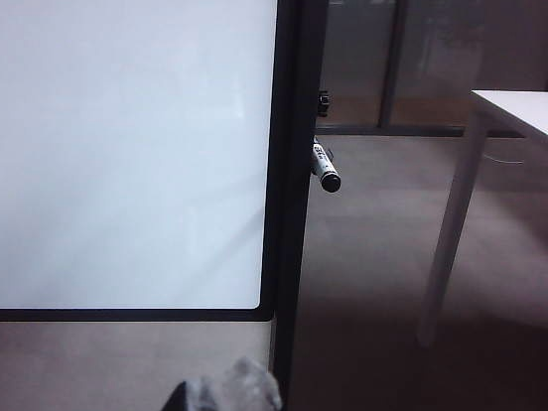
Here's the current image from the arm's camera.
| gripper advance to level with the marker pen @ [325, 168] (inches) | 11 |
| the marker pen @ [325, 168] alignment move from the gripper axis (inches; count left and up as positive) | -3, -3 |
